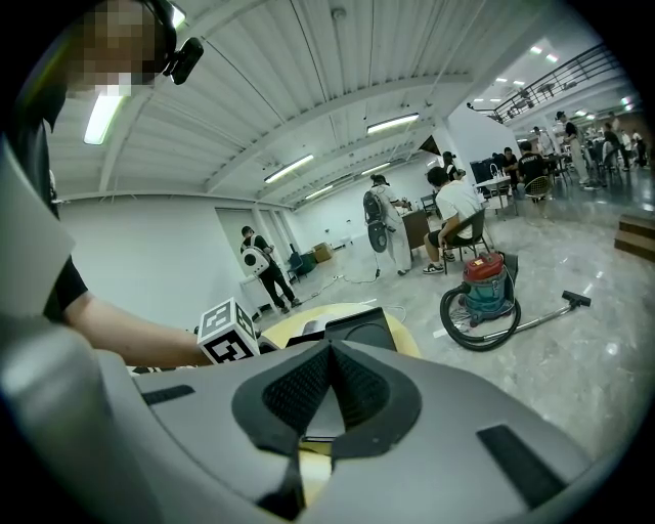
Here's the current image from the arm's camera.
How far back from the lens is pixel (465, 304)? about 1.00 m
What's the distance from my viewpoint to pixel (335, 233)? about 5.29 m
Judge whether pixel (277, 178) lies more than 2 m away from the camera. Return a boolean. true
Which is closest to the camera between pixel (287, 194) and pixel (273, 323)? pixel (273, 323)
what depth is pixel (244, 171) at about 2.69 m
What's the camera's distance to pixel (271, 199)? about 4.59 m
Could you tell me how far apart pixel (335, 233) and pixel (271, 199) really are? about 2.41 m
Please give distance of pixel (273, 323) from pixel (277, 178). about 3.55 m
